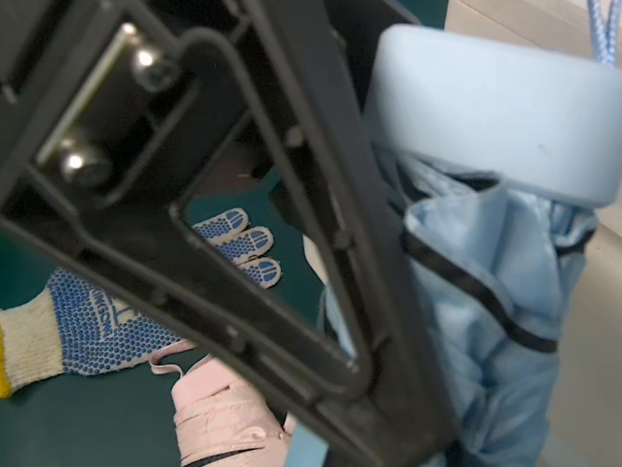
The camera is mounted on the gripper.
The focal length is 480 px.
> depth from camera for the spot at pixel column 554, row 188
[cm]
about 7.5 centimeters
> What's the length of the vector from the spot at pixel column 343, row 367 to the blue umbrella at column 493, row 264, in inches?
about 1.2 inches
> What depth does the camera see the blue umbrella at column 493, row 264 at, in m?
about 0.077 meters
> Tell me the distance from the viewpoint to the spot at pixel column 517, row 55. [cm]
about 7.3 centimeters
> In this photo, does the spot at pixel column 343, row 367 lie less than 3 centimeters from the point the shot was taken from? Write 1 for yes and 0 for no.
0
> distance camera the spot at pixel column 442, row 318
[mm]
about 78 millimeters
